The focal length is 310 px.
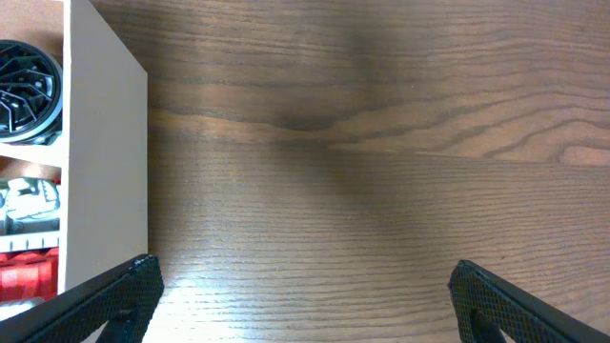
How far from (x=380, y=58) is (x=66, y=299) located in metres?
0.268

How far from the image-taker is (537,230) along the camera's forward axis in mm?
274

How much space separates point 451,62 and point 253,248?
239 mm

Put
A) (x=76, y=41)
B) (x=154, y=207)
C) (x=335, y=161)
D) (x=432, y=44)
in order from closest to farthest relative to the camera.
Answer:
(x=76, y=41) < (x=154, y=207) < (x=335, y=161) < (x=432, y=44)

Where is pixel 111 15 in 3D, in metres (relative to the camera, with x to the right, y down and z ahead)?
(-0.148, -0.120, 0.238)

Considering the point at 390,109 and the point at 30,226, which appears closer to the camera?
the point at 30,226

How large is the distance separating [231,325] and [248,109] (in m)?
0.163

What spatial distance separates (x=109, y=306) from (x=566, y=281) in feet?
1.152

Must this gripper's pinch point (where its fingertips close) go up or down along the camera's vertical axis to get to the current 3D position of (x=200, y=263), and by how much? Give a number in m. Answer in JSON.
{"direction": "down", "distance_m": 0.034}

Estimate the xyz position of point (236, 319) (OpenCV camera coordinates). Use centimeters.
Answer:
(-4.8, 10.9, 22.5)

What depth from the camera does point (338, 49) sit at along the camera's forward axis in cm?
26.5

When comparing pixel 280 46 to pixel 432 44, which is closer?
pixel 280 46

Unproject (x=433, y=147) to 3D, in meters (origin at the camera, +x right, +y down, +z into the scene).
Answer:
(0.114, -0.020, 0.268)

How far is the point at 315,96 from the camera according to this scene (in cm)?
25.6

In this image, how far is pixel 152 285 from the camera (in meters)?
0.093

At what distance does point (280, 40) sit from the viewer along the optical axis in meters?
0.257

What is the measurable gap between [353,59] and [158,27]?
0.160 metres

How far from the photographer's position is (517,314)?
6.5cm

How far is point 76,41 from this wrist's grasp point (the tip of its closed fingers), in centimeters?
14.1

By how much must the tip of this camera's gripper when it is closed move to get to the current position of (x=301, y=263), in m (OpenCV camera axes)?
(0.000, 0.037, 0.143)

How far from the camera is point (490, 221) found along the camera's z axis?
0.268m

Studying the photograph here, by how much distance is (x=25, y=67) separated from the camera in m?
0.150

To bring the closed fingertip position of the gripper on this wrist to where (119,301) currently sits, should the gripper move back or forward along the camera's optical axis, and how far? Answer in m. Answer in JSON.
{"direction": "back", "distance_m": 0.017}

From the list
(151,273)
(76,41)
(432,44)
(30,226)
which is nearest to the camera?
(151,273)

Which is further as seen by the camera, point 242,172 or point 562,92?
point 562,92

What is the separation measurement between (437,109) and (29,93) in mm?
283

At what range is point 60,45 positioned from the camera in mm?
224
